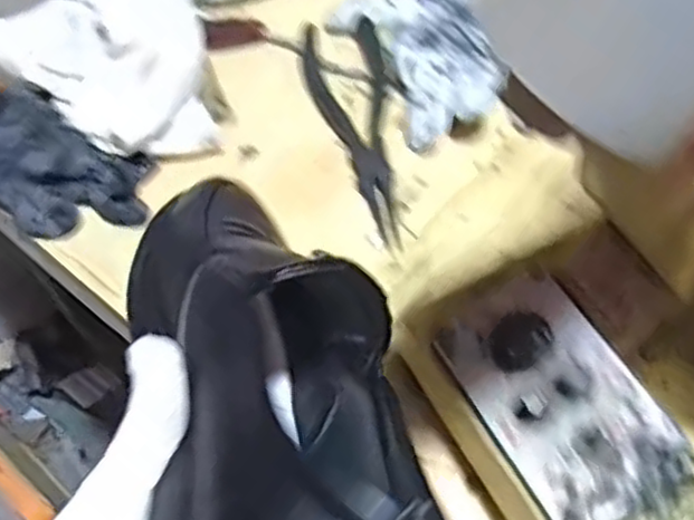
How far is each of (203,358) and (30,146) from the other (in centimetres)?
29.4

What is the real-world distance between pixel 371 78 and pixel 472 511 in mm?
318

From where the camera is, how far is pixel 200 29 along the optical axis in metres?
0.59

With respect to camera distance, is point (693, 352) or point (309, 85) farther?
point (309, 85)

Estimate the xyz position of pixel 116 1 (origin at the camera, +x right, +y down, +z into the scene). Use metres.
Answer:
(-0.160, -0.180, 0.569)

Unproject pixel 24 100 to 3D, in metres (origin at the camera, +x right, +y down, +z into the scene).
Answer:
(-0.213, -0.105, 0.540)

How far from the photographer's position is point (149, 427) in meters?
0.30

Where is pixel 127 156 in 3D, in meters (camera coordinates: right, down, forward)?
(-0.141, -0.066, 0.524)

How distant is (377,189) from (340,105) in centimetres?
8.2

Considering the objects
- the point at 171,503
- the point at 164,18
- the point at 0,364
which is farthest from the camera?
the point at 0,364

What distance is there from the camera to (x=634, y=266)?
1.223ft

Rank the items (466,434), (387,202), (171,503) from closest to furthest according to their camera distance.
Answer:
(171,503)
(466,434)
(387,202)

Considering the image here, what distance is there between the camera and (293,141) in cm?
56.0

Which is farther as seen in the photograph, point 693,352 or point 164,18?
point 164,18

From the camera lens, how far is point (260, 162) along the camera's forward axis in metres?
0.55

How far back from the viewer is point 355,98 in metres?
0.58

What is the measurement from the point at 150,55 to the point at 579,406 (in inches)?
14.83

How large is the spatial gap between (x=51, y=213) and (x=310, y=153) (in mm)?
173

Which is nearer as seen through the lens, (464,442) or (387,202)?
(464,442)

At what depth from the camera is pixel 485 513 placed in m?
0.41

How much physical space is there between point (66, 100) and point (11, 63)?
55mm

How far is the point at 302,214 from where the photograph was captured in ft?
1.67

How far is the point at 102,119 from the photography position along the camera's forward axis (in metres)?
0.54
